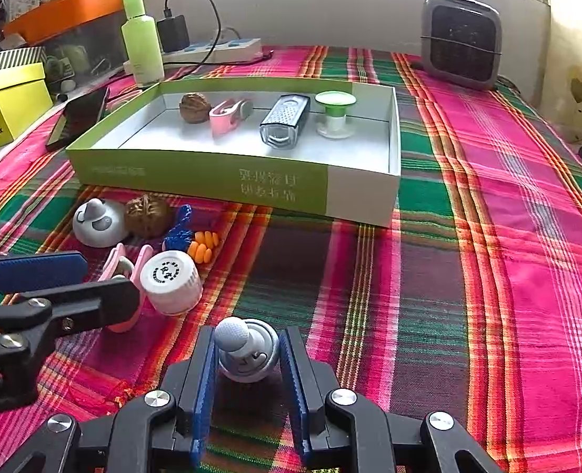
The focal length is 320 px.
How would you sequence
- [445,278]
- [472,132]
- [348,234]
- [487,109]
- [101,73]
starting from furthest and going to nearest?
[101,73]
[487,109]
[472,132]
[348,234]
[445,278]

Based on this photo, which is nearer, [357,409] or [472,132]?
[357,409]

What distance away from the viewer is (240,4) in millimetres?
550

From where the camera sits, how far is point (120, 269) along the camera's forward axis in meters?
0.147

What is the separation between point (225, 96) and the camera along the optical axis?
296 mm

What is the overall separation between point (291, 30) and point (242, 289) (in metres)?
0.620

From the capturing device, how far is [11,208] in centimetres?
21.9

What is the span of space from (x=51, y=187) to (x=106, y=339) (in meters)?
0.193

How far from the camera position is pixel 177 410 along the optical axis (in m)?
0.069

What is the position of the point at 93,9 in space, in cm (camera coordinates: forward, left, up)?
(43.3, 36.4, 46.4)

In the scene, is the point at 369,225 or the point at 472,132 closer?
the point at 369,225

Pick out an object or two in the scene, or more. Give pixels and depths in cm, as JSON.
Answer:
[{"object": "small white knob toy", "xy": [248, 354], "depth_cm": 10.6}]

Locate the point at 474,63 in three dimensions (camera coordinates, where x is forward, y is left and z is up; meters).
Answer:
(0.349, -0.261, 0.238)

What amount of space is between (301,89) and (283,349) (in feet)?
0.794

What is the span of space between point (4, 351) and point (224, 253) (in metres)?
0.126

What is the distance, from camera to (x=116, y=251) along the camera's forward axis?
0.150 meters

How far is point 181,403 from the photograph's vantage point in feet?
0.232

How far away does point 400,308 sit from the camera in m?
0.144
